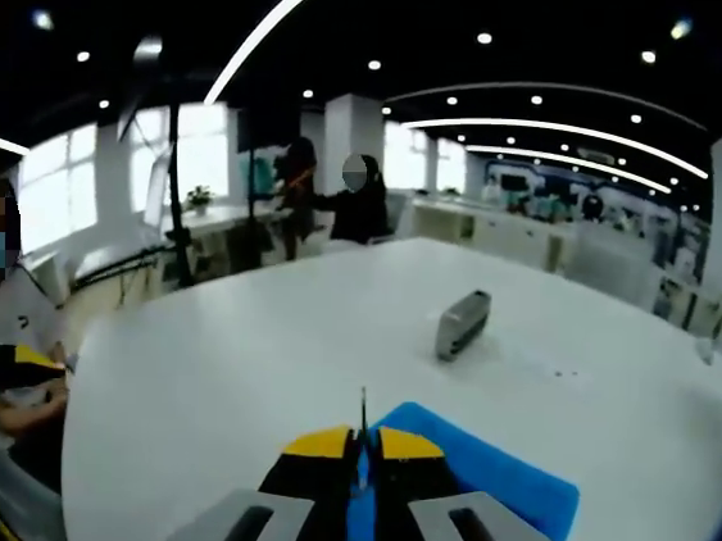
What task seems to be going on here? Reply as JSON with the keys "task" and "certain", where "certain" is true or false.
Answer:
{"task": "handling items on a white table with a gripper", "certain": false}
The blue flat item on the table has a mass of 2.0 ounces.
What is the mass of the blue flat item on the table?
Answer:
2.0 ounces
Please tell me the depth of the spot at <548, 205> as seen from the camera. Use meters. Roughly is fine. Reply in plain English.
Answer:
The z-distance from the camera to the spot at <548, 205> is 4.0 m.
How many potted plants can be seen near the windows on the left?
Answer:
One
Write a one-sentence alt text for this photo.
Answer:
A wide-angle view from a gripper over a white table in a busy open office, with people in the background.
